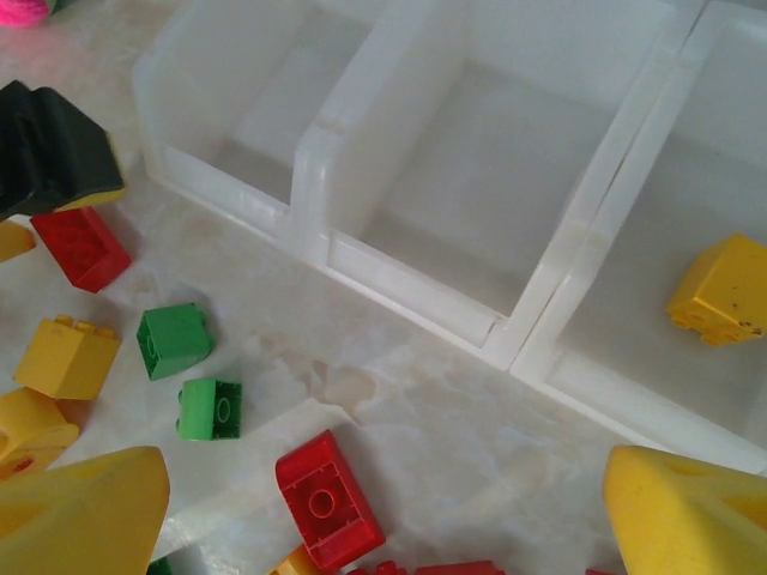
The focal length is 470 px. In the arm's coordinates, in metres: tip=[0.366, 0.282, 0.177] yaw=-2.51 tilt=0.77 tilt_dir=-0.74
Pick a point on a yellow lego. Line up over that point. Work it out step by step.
Yellow lego: pixel (719, 288)
Where the gripper would land: (441, 452)
Error right in the picture ≈ 0.132 m
Error up in the picture ≈ 0.072 m
Picture right, in the arm's axes = (cos(yaw), sin(yaw)) = (cos(-2.51), sin(-2.51)) = (-0.807, -0.590)
Picture up, in the arm's axes = (-sin(yaw), cos(yaw)) = (0.590, -0.807)
Move = error right * picture right + error up * picture up = 0.132 * (-0.807, -0.590) + 0.072 * (0.590, -0.807) = (-0.064, -0.136) m
Goal = tip + move = (0.366, 0.282) + (-0.064, -0.136) = (0.302, 0.146) m
Length of the move = sqrt((-0.064)^2 + (-0.136)^2) = 0.150 m
Lined up to begin with (within 0.02 m)? 0.150 >= 0.02, so no
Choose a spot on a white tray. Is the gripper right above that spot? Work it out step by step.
White tray: pixel (515, 330)
Where the gripper would land: (441, 452)
Error right in the picture ≈ 0.038 m
Error up in the picture ≈ 0.053 m
Picture right, in the arm's axes = (cos(yaw), sin(yaw)) = (cos(-2.51), sin(-2.51)) = (-0.807, -0.590)
Picture up, in the arm's axes = (-sin(yaw), cos(yaw)) = (0.590, -0.807)
Move = error right * picture right + error up * picture up = 0.038 * (-0.807, -0.590) + 0.053 * (0.590, -0.807) = (0.001, -0.065) m
Goal = tip + move = (0.366, 0.282) + (0.001, -0.065) = (0.367, 0.217) m
Length of the move = sqrt(0.001^2 + (-0.065)^2) = 0.065 m
Lined up (within 0.02 m)? 0.065 >= 0.02, so no
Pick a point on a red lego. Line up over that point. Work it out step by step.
Red lego: pixel (326, 501)
Where the gripper would land: (441, 452)
Error right in the picture ≈ -0.057 m
Error up in the picture ≈ -0.023 m
Picture right, in the arm's axes = (cos(yaw), sin(yaw)) = (cos(-2.51), sin(-2.51)) = (-0.807, -0.590)
Picture up, in the arm's axes = (-sin(yaw), cos(yaw)) = (0.590, -0.807)
Move = error right * picture right + error up * picture up = -0.057 * (-0.807, -0.590) + (-0.023) * (0.590, -0.807) = (0.032, 0.052) m
Goal = tip + move = (0.366, 0.282) + (0.032, 0.052) = (0.398, 0.334) m
Length of the move = sqrt(0.032^2 + 0.052^2) = 0.061 m
Lined up to begin with (within 0.02 m)? 0.061 >= 0.02, so no
